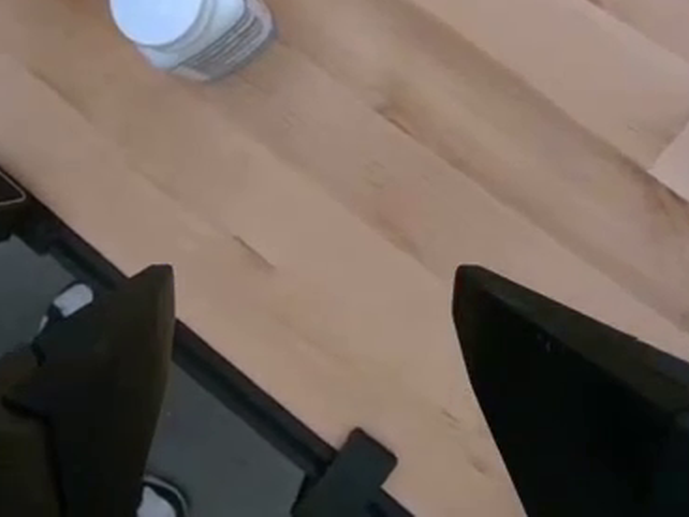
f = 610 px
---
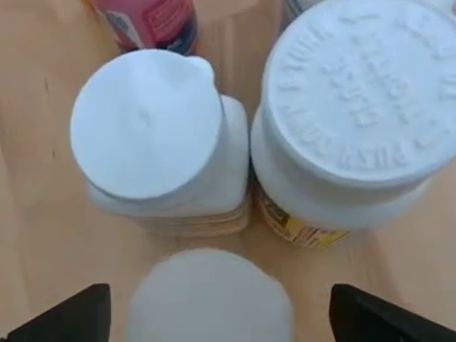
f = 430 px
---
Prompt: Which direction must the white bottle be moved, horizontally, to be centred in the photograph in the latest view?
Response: Right.

